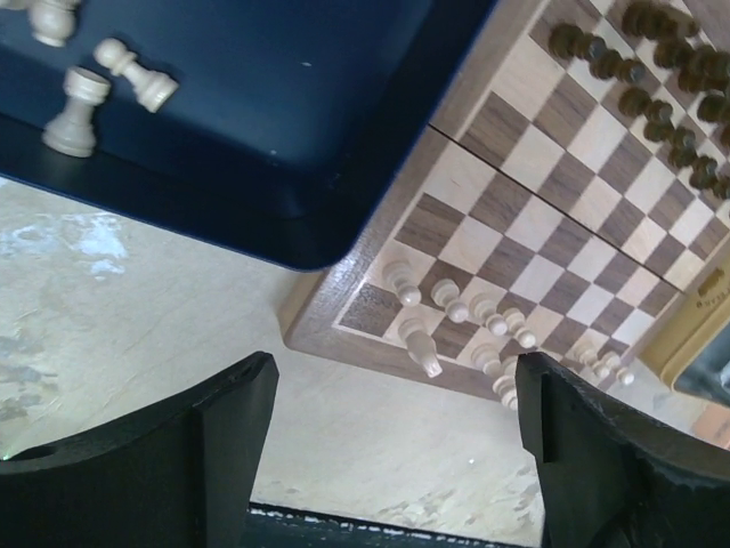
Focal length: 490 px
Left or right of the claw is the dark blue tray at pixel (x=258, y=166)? Left
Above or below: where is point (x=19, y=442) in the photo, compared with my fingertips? Below
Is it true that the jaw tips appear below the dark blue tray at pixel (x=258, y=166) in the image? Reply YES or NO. YES
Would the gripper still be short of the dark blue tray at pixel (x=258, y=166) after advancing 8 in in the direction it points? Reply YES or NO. NO
